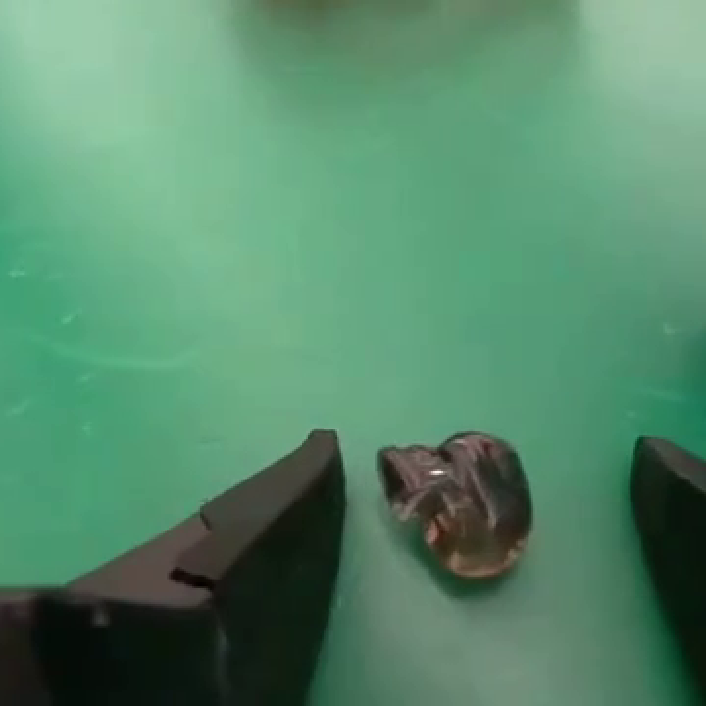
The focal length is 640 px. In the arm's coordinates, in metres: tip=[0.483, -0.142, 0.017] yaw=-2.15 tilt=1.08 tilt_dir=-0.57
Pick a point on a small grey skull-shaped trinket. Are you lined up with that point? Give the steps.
Small grey skull-shaped trinket: pixel (457, 504)
Spot straight below the gripper: (493, 463)
Gap right in the picture ~ -0.006 m
Gap up in the picture ~ -0.010 m
Picture right, in the arm's axes = (cos(yaw), sin(yaw)) = (cos(-2.15), sin(-2.15)) = (-0.547, -0.837)
Picture up, in the arm's axes = (-sin(yaw), cos(yaw)) = (0.837, -0.547)
Move = gap right * picture right + gap up * picture up = -0.006 * (-0.547, -0.837) + (-0.010) * (0.837, -0.547) = (-0.005, 0.010) m
New position = tip + move = (0.483, -0.142) + (-0.005, 0.010) = (0.478, -0.132) m
Length of the move = sqrt((-0.005)**2 + 0.010**2) = 0.011 m
Lined up (within 0.02 m)? 0.011 < 0.02, so yes
